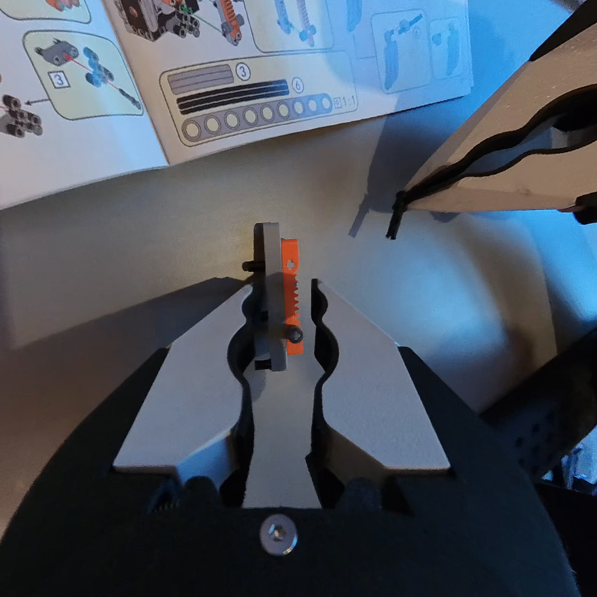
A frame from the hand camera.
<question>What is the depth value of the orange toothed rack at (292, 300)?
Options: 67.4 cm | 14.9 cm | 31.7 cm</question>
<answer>14.9 cm</answer>
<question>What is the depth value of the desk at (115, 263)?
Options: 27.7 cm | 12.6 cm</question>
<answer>12.6 cm</answer>
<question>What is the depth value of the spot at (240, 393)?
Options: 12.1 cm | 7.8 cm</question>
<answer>7.8 cm</answer>
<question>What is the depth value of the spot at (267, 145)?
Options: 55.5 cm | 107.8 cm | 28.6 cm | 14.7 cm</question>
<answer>14.7 cm</answer>
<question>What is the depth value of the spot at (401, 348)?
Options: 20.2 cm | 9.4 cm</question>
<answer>9.4 cm</answer>
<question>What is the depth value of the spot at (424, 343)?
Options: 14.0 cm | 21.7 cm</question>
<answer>21.7 cm</answer>
